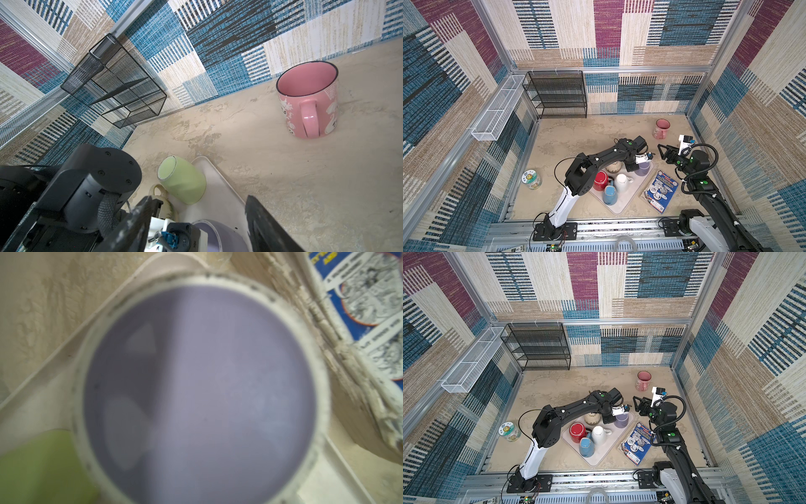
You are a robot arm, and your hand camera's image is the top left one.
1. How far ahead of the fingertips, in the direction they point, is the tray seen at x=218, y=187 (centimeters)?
17.3cm
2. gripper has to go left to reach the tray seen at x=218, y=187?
Nope
